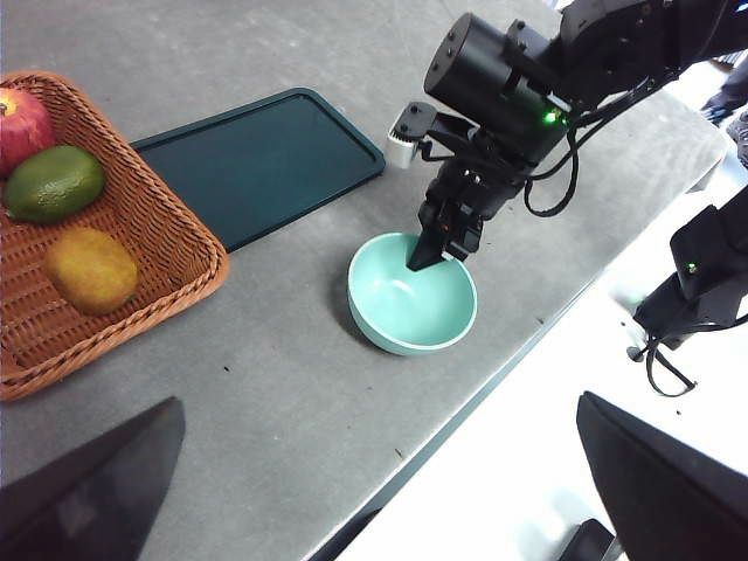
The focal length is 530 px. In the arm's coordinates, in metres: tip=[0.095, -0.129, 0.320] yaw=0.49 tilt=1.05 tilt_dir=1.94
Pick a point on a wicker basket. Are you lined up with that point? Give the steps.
Wicker basket: pixel (165, 234)
Where the gripper would land if lowered straight down: below the picture
Error right in the picture ≈ -0.137 m
Error up in the picture ≈ 0.261 m
Picture right, in the arm's axes = (cos(yaw), sin(yaw)) = (cos(0.49), sin(0.49)) = (0.882, 0.471)
Picture up, in the arm's axes = (-sin(yaw), cos(yaw)) = (-0.471, 0.882)
Move = error right × picture right + error up × picture up = -0.137 × (0.882, 0.471) + 0.261 × (-0.471, 0.882) = (-0.244, 0.166) m
Target = tip + move = (0.095, -0.129) + (-0.244, 0.166) = (-0.149, 0.037) m
Distance to move = √((-0.244)² + 0.166²) = 0.295 m
Lined up (within 0.02 m)? 0.295 ≥ 0.02, so no
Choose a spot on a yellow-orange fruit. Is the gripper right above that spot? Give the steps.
Yellow-orange fruit: pixel (92, 269)
Where the gripper would land if lowered straight down: below the picture
Error right in the picture ≈ -0.174 m
Error up in the picture ≈ 0.205 m
Picture right, in the arm's axes = (cos(yaw), sin(yaw)) = (cos(0.49), sin(0.49)) = (0.882, 0.471)
Picture up, in the arm's axes = (-sin(yaw), cos(yaw)) = (-0.471, 0.882)
Move = error right × picture right + error up × picture up = -0.174 × (0.882, 0.471) + 0.205 × (-0.471, 0.882) = (-0.250, 0.099) m
Target = tip + move = (0.095, -0.129) + (-0.250, 0.099) = (-0.155, -0.030) m
Distance to move = √((-0.250)² + 0.099²) = 0.269 m
Lined up (within 0.02 m)? 0.269 ≥ 0.02, so no
